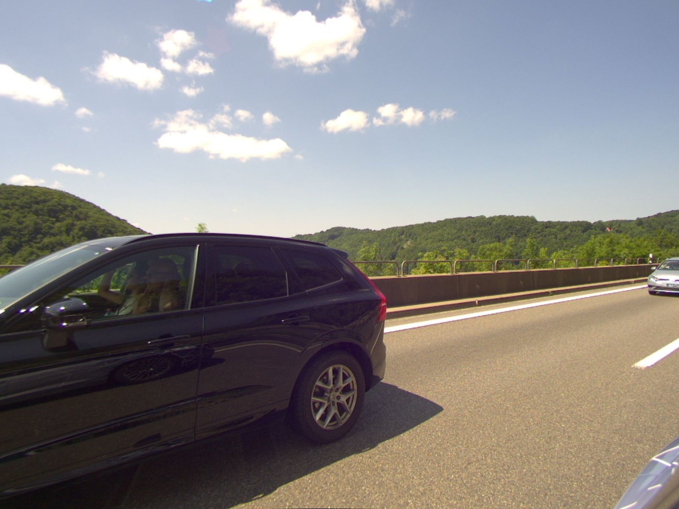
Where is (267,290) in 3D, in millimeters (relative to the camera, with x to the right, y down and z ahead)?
(-660, 317, 3858)

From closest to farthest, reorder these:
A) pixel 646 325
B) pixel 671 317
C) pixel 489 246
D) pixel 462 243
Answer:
1. pixel 646 325
2. pixel 671 317
3. pixel 462 243
4. pixel 489 246

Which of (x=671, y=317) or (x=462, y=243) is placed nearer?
(x=671, y=317)

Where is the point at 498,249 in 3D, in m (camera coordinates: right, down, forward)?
(12.58, -0.38, 33.75)

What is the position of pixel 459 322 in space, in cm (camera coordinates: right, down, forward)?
(257, 140, 916)

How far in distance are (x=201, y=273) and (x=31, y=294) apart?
1.07 meters

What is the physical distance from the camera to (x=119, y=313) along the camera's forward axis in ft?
12.4

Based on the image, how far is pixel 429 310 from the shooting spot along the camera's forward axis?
34.6 feet

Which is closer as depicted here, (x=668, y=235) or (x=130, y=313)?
(x=130, y=313)

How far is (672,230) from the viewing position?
6785 centimetres

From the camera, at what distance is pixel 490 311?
10.8 m

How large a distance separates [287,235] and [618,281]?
21.8 metres

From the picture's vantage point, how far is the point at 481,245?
114ft

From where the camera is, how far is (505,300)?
13.2 m

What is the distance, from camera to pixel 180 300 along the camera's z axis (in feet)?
10.2

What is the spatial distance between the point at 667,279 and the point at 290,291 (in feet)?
57.5

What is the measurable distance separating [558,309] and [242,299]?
10.0 metres

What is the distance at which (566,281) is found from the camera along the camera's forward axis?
59.3 ft

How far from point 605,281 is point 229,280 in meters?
21.5

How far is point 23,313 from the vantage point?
239 cm

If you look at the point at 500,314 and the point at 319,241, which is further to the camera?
the point at 500,314

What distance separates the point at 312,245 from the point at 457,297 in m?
9.67

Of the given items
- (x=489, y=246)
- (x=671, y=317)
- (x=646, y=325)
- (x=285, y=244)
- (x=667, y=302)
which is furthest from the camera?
(x=489, y=246)
